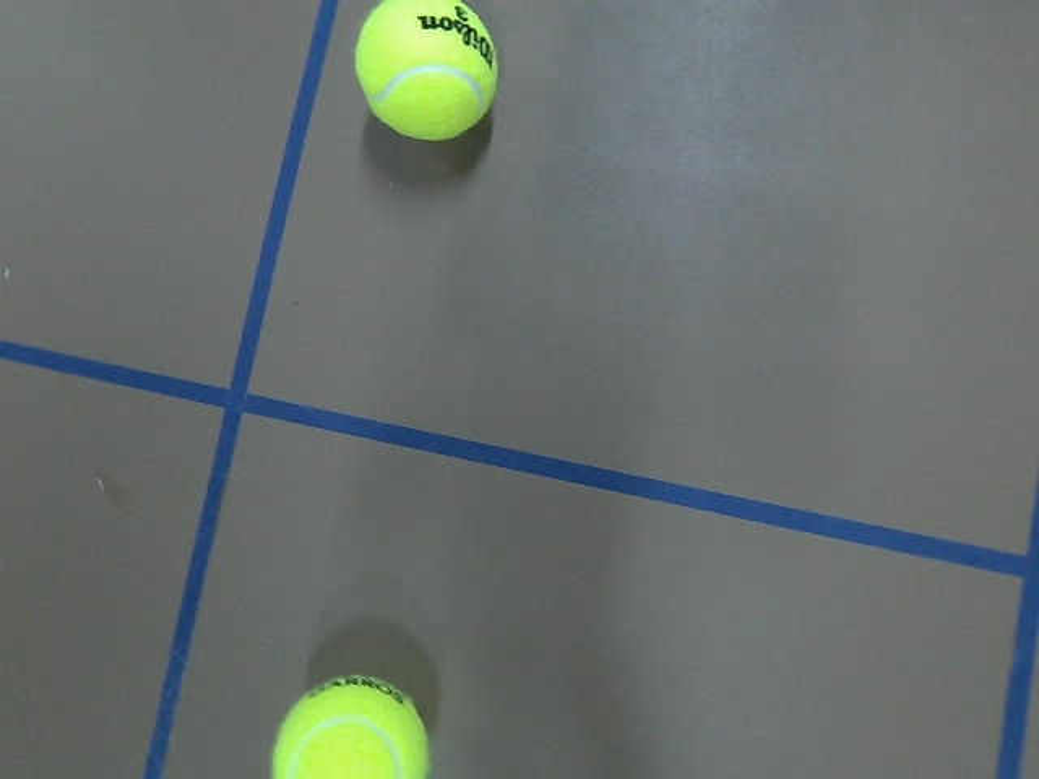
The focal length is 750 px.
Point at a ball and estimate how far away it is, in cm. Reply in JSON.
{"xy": [427, 57], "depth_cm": 34.2}
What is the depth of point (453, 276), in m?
0.395
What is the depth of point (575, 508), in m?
0.378
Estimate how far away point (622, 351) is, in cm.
38.2
